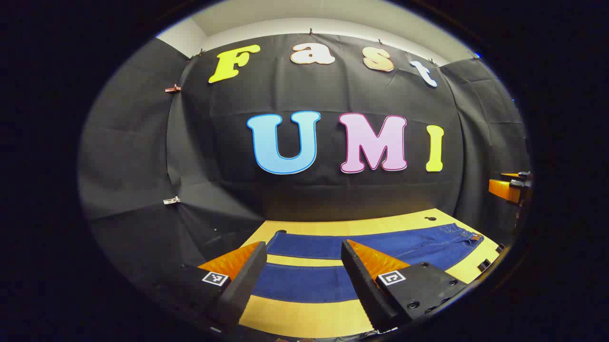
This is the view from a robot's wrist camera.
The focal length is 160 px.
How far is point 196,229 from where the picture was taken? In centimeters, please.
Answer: 67.4
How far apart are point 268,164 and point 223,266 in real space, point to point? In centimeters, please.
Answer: 69.6
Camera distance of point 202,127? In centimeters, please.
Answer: 69.5
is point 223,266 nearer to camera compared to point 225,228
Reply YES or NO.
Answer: YES
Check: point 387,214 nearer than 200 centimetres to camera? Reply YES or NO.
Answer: YES
